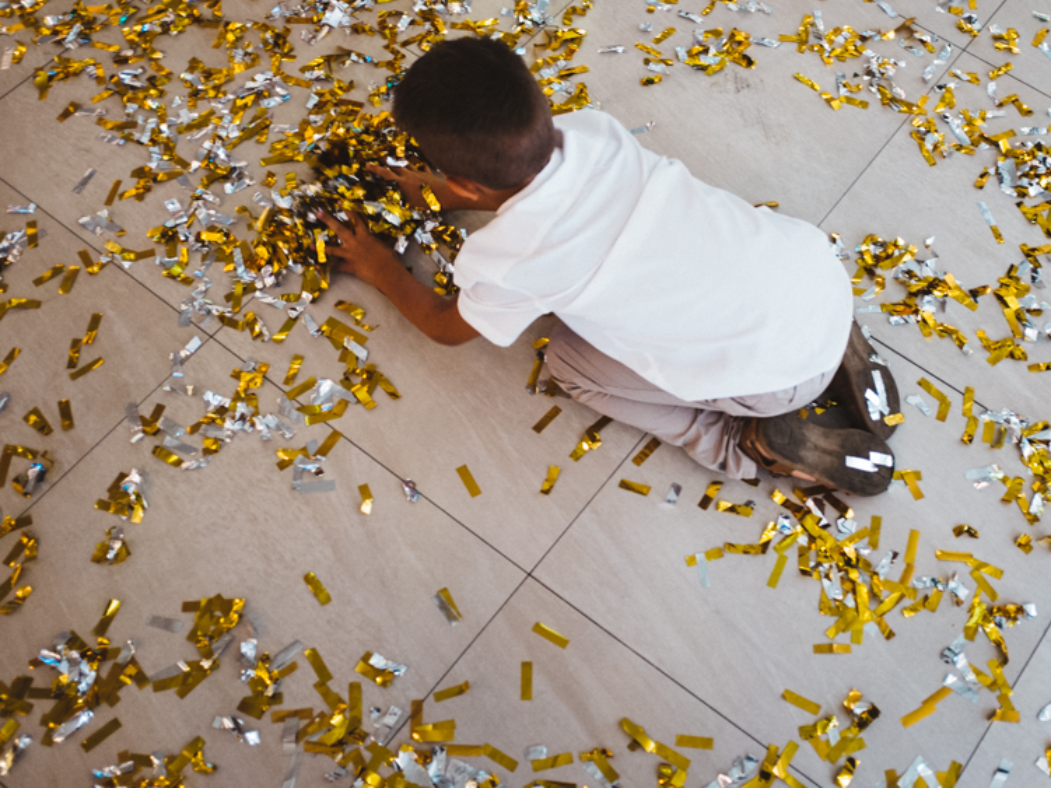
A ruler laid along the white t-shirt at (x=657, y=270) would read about 0.408 meters.
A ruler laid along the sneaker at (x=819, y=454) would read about 0.211 meters.
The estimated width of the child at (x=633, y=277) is 0.274 meters.
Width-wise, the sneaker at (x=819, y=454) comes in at 0.074 meters.
